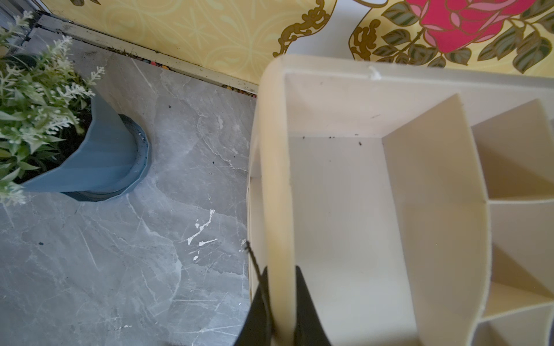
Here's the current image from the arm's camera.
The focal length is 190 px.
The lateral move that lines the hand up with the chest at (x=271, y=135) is 0.3 cm to the left.
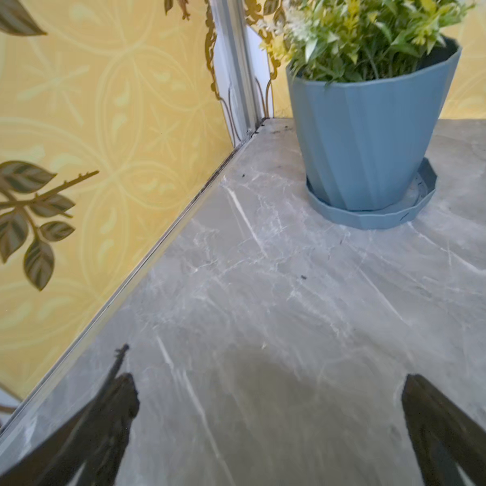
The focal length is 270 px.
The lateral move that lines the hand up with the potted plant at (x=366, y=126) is 7.5 cm to the right.
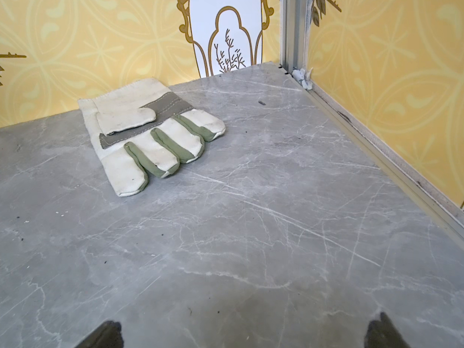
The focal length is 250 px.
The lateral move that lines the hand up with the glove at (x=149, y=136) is 11.1 cm to the left.
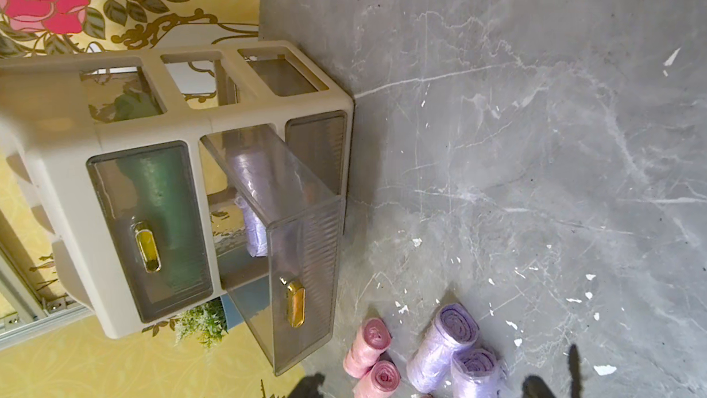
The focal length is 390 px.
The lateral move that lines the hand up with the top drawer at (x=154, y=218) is 22.8 cm to the left.
